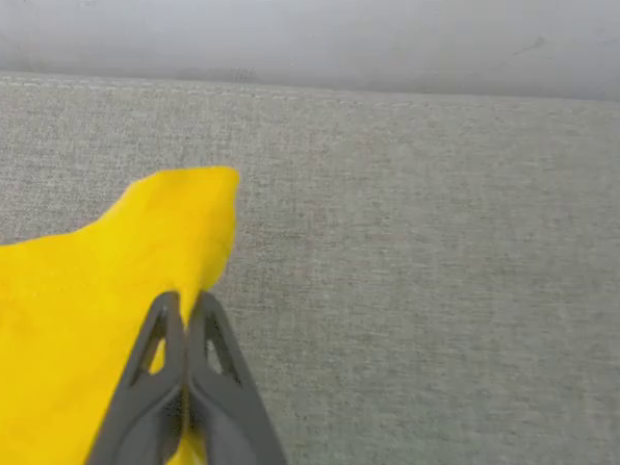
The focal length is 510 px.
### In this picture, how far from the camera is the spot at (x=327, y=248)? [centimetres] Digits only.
17.7

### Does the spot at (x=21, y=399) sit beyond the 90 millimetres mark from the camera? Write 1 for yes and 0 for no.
1

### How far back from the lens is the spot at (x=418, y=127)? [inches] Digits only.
8.3

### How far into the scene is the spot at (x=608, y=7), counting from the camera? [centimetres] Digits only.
26.0

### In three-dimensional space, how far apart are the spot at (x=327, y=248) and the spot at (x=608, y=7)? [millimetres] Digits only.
183

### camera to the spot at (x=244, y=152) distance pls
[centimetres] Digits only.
18.9

